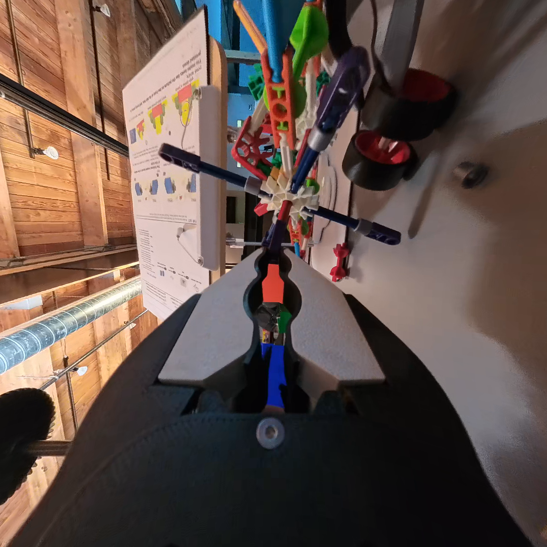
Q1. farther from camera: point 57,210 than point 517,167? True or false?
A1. true

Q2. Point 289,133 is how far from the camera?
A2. 10.0 centimetres

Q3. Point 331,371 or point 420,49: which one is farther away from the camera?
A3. point 420,49

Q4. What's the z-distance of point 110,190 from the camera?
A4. 374.8 centimetres

